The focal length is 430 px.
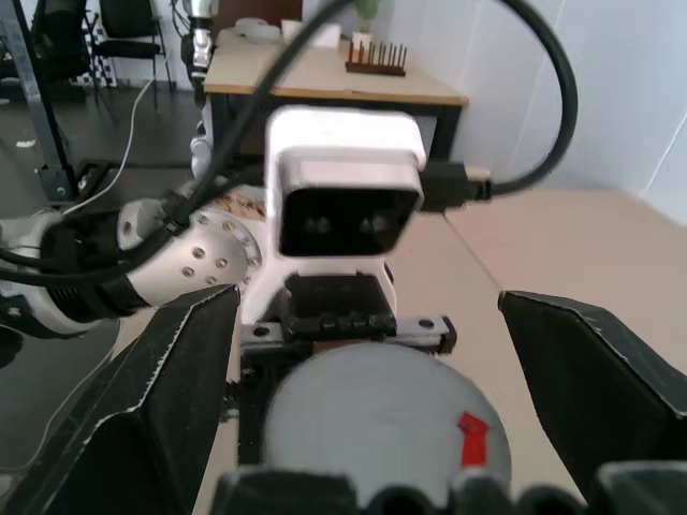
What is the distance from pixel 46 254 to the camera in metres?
0.217

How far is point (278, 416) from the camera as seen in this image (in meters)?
0.088

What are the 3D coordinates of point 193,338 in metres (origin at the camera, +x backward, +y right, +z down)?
(-0.074, -0.025, 0.014)

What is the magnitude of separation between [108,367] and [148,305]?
7.28 inches

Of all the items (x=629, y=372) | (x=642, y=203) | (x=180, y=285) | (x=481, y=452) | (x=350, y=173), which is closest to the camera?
(x=629, y=372)

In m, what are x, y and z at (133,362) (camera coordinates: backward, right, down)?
(-0.064, -0.031, 0.016)

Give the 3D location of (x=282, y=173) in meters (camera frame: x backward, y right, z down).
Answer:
(-0.117, -0.015, -0.023)

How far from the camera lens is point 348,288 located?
0.154 metres

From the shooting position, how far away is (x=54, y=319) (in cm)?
22.5

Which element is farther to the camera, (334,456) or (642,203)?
(642,203)

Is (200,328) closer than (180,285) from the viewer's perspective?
Yes

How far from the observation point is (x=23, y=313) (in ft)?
0.715

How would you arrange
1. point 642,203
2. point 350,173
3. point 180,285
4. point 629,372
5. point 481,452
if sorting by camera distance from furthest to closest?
1. point 642,203
2. point 180,285
3. point 350,173
4. point 481,452
5. point 629,372

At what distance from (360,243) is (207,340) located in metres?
0.074

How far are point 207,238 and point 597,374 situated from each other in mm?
183

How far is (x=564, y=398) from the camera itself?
0.258 feet

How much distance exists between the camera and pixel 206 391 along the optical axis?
79 millimetres

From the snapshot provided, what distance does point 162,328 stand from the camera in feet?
0.231

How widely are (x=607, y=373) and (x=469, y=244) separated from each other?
0.520m

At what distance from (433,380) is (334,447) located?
0.028 metres

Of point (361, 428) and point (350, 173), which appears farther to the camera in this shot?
point (350, 173)

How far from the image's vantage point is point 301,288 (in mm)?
152

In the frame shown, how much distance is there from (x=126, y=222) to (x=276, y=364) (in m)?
0.132
